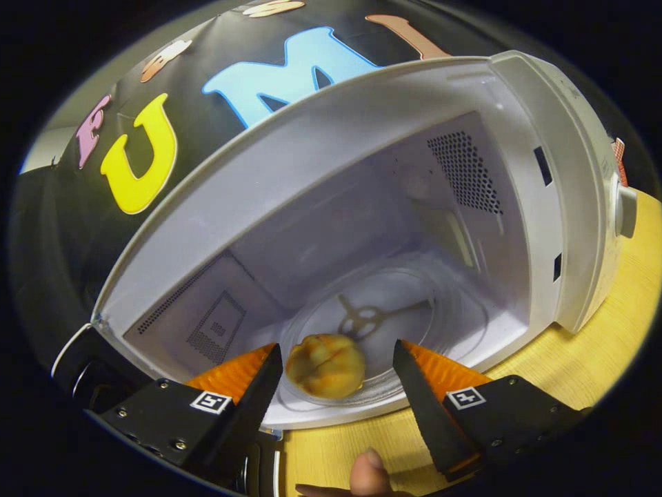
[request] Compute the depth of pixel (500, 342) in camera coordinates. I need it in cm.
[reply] approximately 12.7 centimetres
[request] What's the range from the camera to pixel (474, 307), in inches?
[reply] approximately 6.8 inches
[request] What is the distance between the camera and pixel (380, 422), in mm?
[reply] approximately 151 millimetres
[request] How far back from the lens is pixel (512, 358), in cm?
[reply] approximately 13.5 centimetres
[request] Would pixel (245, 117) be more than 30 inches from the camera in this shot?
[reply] no
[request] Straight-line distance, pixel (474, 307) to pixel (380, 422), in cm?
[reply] approximately 15.8 centimetres
